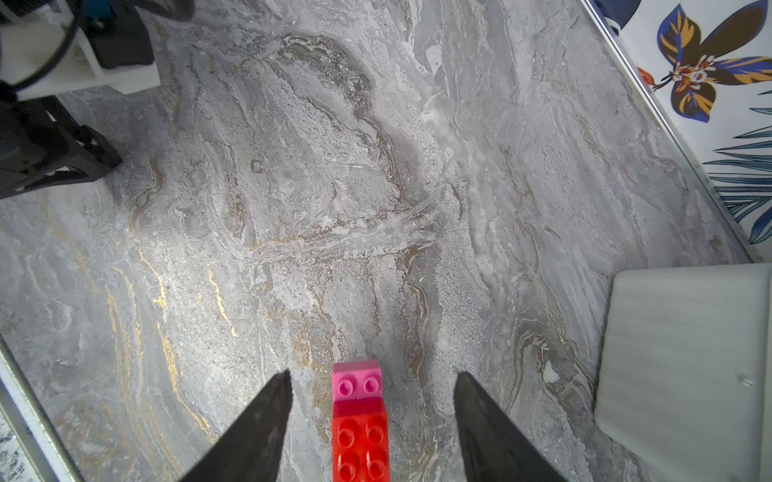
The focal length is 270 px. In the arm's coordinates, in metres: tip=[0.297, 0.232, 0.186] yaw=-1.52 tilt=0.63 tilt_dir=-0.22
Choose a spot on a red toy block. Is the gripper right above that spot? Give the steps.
Red toy block: at (361, 433)
Spot straight below the gripper: (341, 316)
Offset right in the image ≈ 0.006 m
Offset up in the image ≈ -0.048 m
Image right, in the arm's axes = (cos(yaw), sin(yaw)) = (cos(-1.52), sin(-1.52)) = (0.051, -0.999)
Image up, in the arm's axes = (-sin(yaw), cos(yaw)) = (0.999, 0.051)
Move = offset right · image right + offset up · image up = 0.006 · (0.051, -0.999) + (-0.048) · (0.999, 0.051) = (-0.048, -0.008) m
Target = tip + move = (0.297, 0.232) + (-0.048, -0.008) = (0.249, 0.224) m
Distance to move = √((-0.048)² + (-0.008)²) = 0.049 m
Lined up (within 0.02 m)? 0.049 ≥ 0.02, so no
